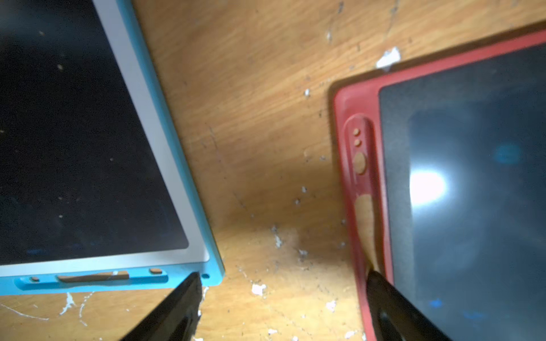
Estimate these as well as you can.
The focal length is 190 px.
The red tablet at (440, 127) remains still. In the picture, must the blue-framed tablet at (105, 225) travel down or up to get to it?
Up
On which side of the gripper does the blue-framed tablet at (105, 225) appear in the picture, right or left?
Left
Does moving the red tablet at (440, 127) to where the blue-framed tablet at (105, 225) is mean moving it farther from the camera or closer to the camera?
Farther
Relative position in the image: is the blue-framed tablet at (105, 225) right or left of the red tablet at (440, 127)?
Left
